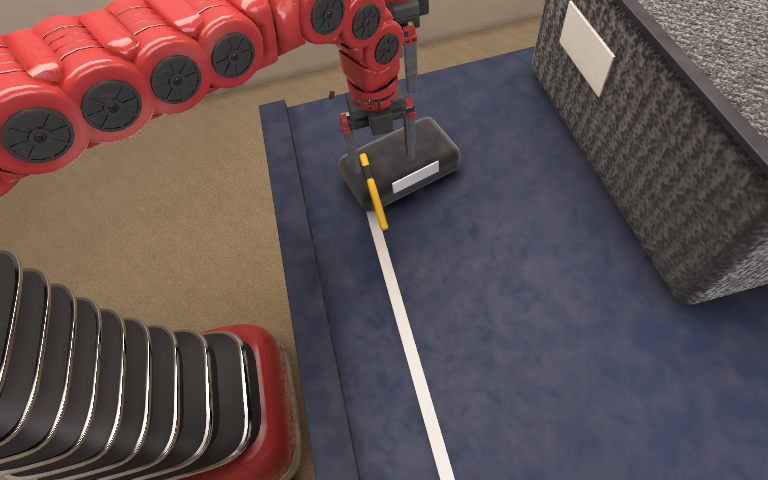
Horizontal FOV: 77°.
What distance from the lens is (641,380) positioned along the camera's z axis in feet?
2.42

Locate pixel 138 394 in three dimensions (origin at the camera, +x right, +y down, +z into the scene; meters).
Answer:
(-0.533, 0.335, 1.057)

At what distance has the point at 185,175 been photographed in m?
2.04

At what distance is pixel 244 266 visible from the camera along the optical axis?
1781 millimetres

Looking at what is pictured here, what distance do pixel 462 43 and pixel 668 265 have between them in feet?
5.95

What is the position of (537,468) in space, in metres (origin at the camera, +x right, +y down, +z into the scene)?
(0.217, 0.323, 0.689)

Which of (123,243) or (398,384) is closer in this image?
(398,384)

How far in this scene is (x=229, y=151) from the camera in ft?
6.85

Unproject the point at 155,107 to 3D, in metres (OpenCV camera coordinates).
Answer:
(-0.202, -0.117, 0.431)

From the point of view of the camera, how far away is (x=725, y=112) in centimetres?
59.1

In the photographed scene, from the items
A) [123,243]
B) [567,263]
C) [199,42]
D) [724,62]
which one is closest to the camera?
[199,42]

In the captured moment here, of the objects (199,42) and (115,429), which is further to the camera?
(115,429)

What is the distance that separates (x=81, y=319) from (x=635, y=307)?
1.05m

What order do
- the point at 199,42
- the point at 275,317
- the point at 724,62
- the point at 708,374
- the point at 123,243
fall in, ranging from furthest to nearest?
1. the point at 123,243
2. the point at 275,317
3. the point at 708,374
4. the point at 724,62
5. the point at 199,42

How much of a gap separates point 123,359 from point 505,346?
79.9cm

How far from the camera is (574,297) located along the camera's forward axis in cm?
81.6

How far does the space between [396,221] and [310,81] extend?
61.32 inches

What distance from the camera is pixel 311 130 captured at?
3.533ft

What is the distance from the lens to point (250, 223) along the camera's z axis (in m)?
1.88

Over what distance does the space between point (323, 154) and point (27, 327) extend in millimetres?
622

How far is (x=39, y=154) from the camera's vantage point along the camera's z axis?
0.38 meters

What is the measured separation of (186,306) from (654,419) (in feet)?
4.88

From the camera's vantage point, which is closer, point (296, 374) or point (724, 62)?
point (724, 62)
